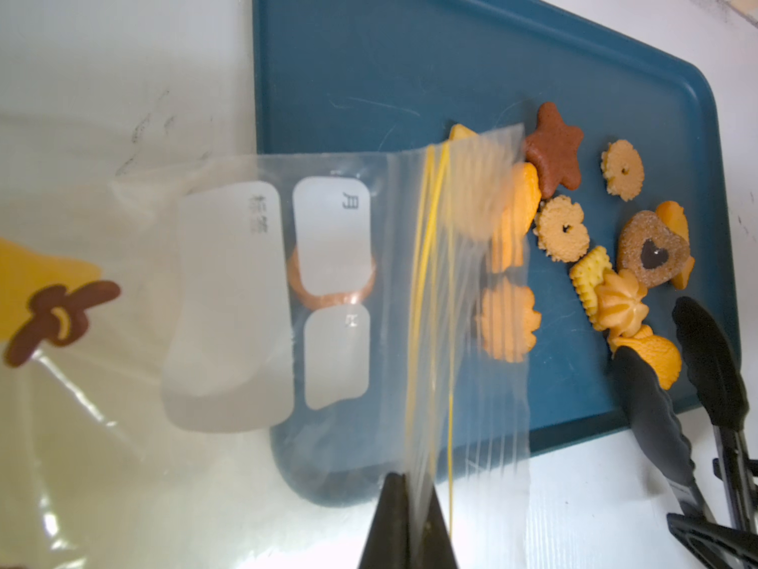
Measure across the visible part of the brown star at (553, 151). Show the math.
Actual span ≈ 5.2 cm
Edges: (551, 196), (556, 106)
Span in the image = √((556 − 551)² + (196 − 106)²) = 90 px
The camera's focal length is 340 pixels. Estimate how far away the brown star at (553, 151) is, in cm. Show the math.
Depth = focal length × actual span ÷ span in the image = 340 × 5.2 ÷ 90 = 19.6 cm
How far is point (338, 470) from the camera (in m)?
0.157
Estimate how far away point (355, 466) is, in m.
0.160
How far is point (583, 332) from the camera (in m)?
0.227
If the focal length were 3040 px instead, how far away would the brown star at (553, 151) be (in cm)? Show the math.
Depth = focal length × actual span ÷ span in the image = 3040 × 5.2 ÷ 90 = 175.6 cm
